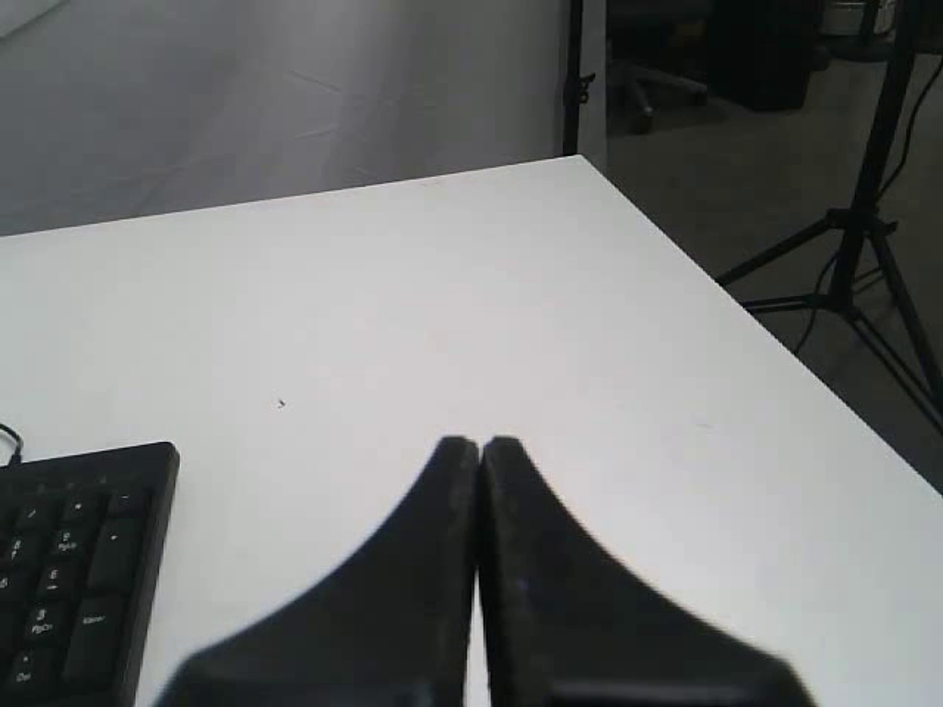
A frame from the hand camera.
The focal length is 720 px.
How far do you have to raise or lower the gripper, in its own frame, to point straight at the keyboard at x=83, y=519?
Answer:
12.5 centimetres down
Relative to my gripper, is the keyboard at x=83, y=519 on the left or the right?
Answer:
left
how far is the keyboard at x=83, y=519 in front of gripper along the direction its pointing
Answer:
18.0 centimetres
